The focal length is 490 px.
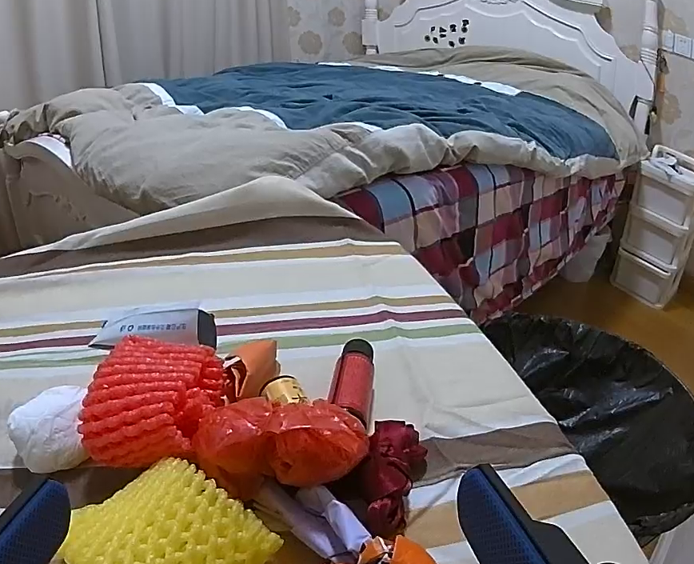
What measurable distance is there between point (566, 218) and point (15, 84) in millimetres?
1952

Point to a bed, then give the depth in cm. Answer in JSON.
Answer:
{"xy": [376, 139], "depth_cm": 63.7}

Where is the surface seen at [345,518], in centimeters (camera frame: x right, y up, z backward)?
(0.2, -8.7, -16.8)

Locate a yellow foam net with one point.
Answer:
(172, 559)

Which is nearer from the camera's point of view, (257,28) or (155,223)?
(155,223)

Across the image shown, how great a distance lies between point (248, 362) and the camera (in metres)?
0.25

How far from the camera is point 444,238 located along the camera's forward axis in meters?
0.79

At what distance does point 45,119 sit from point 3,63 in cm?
80.6

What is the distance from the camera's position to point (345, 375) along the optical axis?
0.26 m

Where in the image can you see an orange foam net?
[148,403]

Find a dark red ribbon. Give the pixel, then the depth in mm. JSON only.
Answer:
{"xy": [388, 467], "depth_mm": 204}

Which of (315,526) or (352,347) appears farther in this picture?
(352,347)

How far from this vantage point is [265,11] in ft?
7.43

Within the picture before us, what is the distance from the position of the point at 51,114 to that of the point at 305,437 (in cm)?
113.8

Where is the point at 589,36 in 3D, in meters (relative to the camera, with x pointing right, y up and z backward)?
(1.092, 1.074, -1.756)

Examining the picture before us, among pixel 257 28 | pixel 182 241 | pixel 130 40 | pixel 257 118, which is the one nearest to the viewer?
pixel 182 241

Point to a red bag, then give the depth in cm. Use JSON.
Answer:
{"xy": [296, 443], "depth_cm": 18.4}

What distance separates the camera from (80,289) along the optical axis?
36.5cm

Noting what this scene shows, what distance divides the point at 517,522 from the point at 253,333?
26.0 cm

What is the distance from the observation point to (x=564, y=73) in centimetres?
169.0

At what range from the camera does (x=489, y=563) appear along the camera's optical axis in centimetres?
9.0

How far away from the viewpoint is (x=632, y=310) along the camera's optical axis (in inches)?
64.88

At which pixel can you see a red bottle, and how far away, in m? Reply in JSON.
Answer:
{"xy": [353, 379], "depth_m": 0.260}
